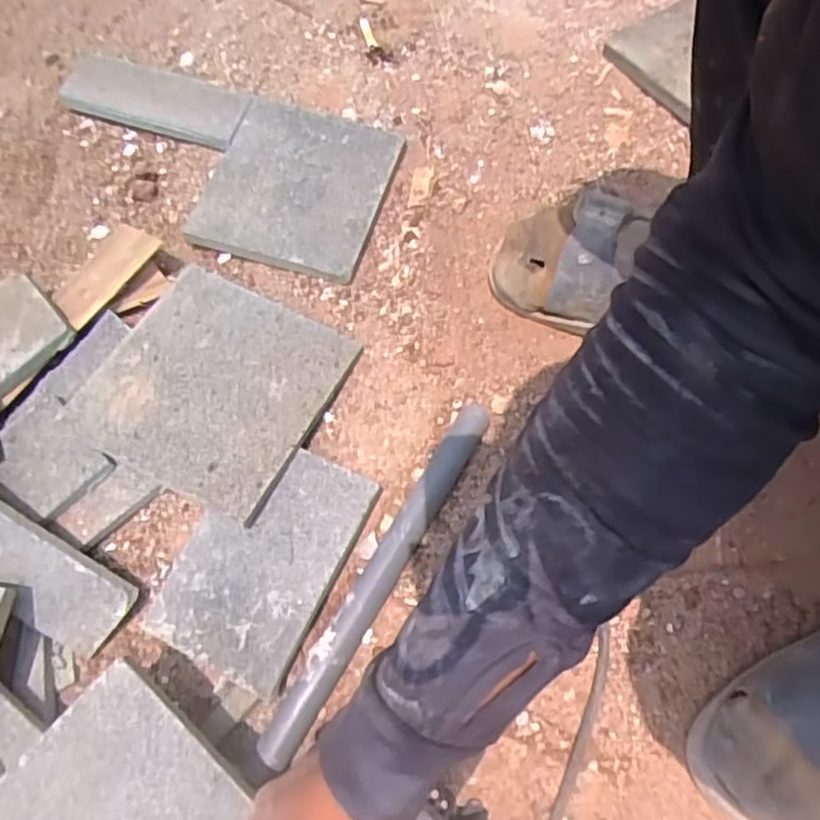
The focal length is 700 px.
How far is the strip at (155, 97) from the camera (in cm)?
60.4
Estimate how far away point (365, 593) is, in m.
0.45
